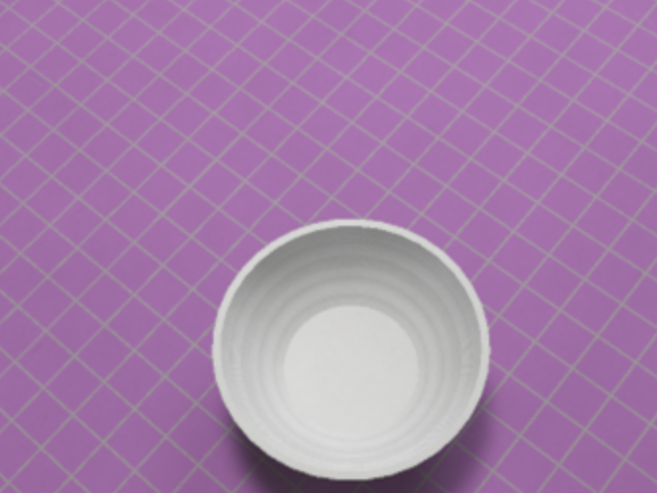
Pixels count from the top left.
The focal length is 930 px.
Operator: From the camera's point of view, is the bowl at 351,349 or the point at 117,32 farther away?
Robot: the point at 117,32
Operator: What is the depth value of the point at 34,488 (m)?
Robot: 0.389 meters
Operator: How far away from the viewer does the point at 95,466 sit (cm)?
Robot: 39.3 centimeters
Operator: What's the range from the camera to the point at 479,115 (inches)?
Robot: 18.2 inches
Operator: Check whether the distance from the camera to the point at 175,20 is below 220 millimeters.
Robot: no
